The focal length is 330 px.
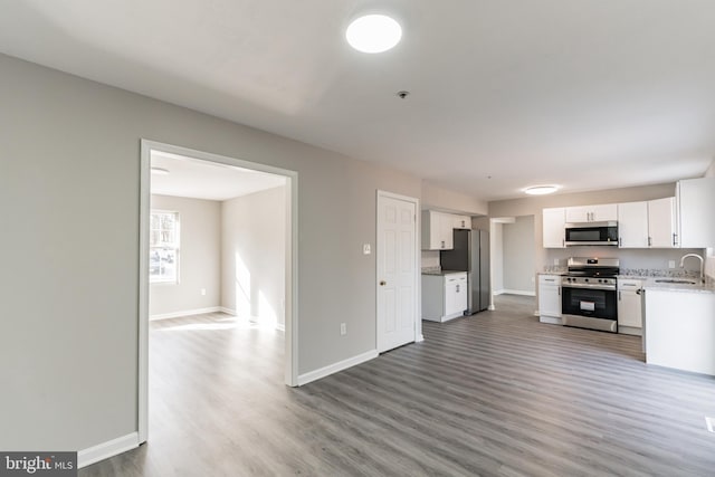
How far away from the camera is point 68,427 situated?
2.09 metres

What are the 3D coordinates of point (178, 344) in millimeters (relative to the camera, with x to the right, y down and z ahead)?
(-2684, 1589, 4879)

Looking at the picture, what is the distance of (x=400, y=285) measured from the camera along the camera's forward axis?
4836 millimetres

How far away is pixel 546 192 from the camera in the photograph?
19.9ft

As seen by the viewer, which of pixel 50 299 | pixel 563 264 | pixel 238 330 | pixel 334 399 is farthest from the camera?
pixel 563 264

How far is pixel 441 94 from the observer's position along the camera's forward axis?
7.84 ft

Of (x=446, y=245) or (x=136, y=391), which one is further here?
(x=446, y=245)

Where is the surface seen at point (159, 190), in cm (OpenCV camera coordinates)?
(-376, -91, 618)

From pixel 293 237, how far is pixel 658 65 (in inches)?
121

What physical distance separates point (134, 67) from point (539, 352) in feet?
17.6

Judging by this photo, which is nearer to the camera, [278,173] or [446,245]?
[278,173]

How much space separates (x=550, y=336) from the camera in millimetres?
5363

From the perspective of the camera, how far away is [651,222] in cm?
560

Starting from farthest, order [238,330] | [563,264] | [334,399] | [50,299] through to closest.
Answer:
[563,264] → [238,330] → [334,399] → [50,299]

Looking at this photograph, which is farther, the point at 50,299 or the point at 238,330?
the point at 238,330

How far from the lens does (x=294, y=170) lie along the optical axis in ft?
11.2

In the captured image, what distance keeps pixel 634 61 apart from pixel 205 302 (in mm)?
7746

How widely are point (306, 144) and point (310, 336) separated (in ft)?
6.85

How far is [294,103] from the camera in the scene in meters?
2.57

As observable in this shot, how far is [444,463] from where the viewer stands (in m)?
2.17

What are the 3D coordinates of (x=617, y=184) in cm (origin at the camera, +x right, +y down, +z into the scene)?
(465, -96, 583)

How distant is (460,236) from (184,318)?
19.7 ft

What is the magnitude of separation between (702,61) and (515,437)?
9.05 feet
